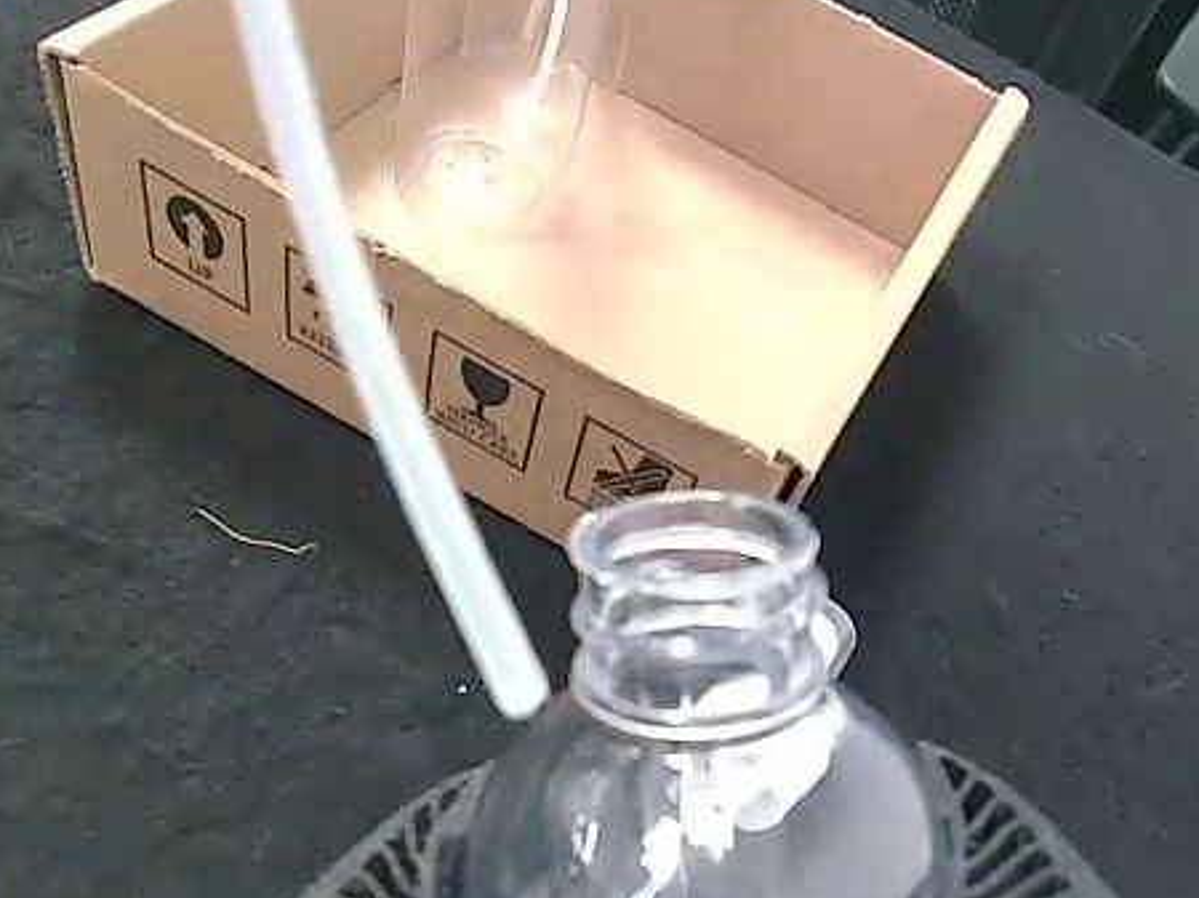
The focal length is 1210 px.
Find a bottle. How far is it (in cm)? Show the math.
Position in the image: (512, 49)
Opposite edges: (400, 101), (590, 101)
Apparent size = 590 - 400 = 190 px
True size ~ 4.4 cm
Depth = focal length * true size / apparent size = 1210 * 4.4 / 190 = 28.0 cm
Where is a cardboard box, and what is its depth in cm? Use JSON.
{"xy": [784, 169], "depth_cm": 31.4}
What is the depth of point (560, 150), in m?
0.290
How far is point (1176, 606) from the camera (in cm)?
27.3
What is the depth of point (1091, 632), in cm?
26.3
